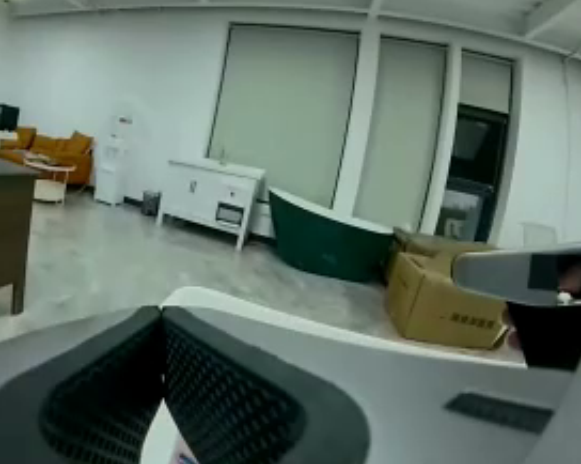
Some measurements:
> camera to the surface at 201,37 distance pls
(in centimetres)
335 cm
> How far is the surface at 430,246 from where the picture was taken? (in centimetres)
292 cm
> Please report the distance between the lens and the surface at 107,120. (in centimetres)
355 cm
